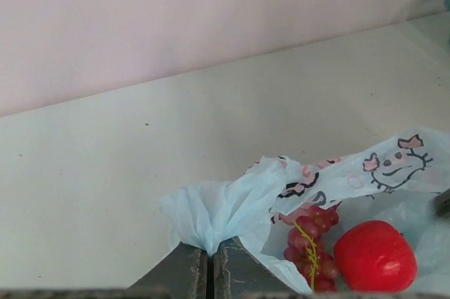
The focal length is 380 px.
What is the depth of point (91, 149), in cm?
60.0
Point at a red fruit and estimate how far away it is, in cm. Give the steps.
Position in the image: (375, 257)
Opposite edges: (345, 278), (406, 241)
Size in pixels = √((406 − 345)² + (278 − 241)²) = 71 px
Actual size ≈ 6.8 cm
Depth = focal length × actual size / size in pixels = 380 × 6.8 / 71 = 36.4 cm
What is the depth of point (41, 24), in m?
0.576
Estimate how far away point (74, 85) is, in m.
0.667
